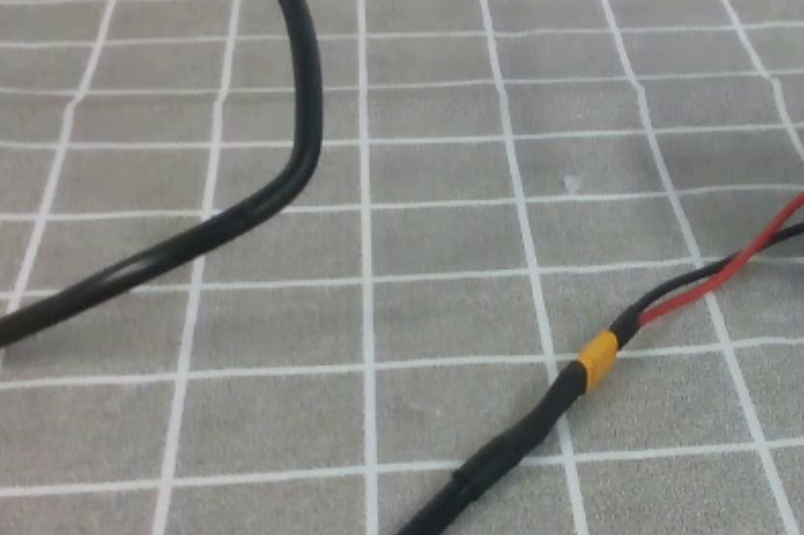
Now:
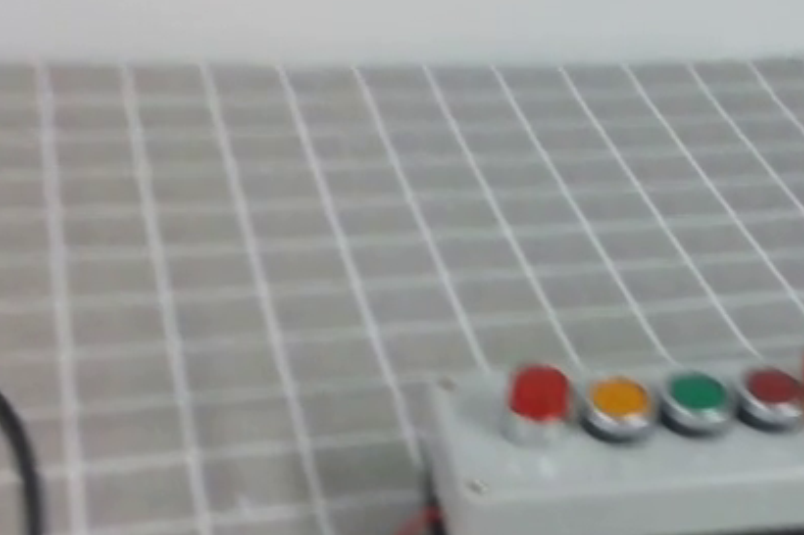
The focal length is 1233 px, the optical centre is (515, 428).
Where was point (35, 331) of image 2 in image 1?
[330, 17]
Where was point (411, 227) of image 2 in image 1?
out of view
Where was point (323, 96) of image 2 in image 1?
out of view
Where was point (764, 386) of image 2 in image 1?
out of view
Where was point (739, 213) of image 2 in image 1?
out of view
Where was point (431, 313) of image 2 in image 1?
out of view
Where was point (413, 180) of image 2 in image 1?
out of view
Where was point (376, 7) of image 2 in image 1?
out of view
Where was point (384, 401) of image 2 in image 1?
[755, 93]
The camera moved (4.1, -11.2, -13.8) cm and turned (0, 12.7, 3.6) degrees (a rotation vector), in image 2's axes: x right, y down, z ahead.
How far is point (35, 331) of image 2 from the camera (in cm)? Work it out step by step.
Match in image 1: (330, 17)
Lens distortion: small
With the camera's turn undone = (330, 17) rotated by (0, -12.7, -3.6) degrees = (8, 13)
Parallax in y = 13 - 331 = -318 px
Pixels from centre = 13 - 428 = -415 px
Depth = (focal length × move down - pixels from centre × move ahead) / parallax = (1233 × (-11.2) - (-415) × (-13.8)) / (-318) = (-13809.6 - 5727) / (-318) = -19536.6 / (-318) = 61.4 cm
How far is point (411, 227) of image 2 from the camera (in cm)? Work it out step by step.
Match in image 1: out of view, so can't triangulate
Depth ≈ 71.6 cm
